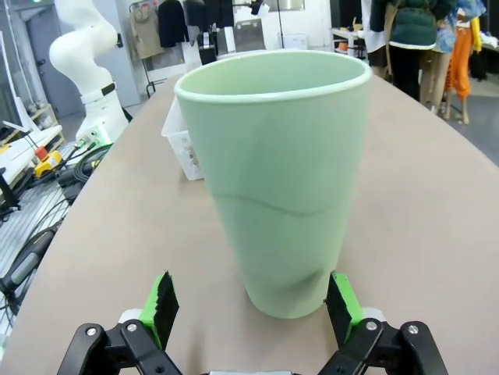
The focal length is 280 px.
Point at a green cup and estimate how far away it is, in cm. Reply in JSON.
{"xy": [279, 176], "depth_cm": 10.7}
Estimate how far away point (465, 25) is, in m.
1.488
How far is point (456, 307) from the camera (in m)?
0.165
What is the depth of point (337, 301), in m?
0.114
